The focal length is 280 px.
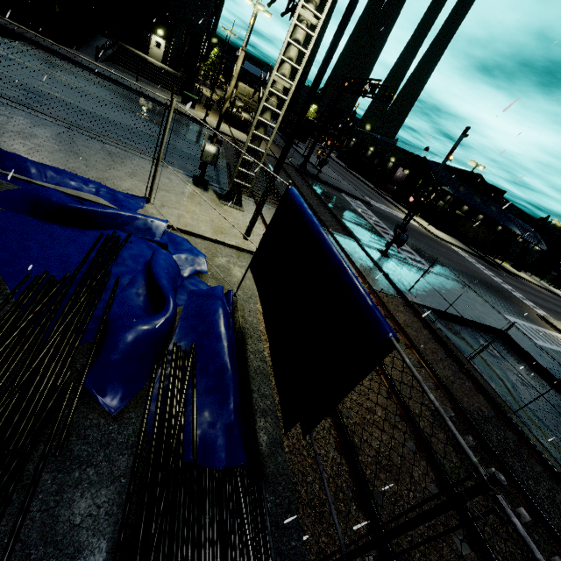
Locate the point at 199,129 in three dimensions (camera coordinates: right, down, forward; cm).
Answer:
(-664, -1238, 2297)

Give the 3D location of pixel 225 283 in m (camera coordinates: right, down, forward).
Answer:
(-1.49, 0.08, 7.62)

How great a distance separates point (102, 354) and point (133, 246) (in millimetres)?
3384

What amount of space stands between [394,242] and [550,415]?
32.7 feet

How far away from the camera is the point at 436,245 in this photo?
105ft

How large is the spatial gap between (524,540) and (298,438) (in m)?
3.74

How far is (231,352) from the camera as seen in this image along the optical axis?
17.5 ft

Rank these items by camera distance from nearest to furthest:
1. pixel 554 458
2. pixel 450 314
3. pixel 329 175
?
pixel 554 458 < pixel 450 314 < pixel 329 175

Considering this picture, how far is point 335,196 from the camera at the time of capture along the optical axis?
89.2ft

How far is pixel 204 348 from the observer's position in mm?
5320

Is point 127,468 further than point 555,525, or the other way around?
point 555,525

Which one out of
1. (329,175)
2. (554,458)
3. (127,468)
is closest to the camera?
(127,468)

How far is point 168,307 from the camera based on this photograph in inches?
203

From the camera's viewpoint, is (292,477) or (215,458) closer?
(215,458)

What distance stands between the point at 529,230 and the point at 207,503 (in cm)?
8965

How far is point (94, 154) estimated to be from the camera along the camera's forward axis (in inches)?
387

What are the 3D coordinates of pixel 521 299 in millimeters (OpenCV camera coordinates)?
(25774, 2011, 29938)

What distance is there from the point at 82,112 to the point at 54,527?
653 inches

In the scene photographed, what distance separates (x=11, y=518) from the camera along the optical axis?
9.27 feet

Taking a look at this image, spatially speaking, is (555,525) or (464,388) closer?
(555,525)

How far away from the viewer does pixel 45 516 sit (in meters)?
2.93

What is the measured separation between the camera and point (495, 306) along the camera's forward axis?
70.0 feet

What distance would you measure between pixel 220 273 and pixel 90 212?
10.8ft
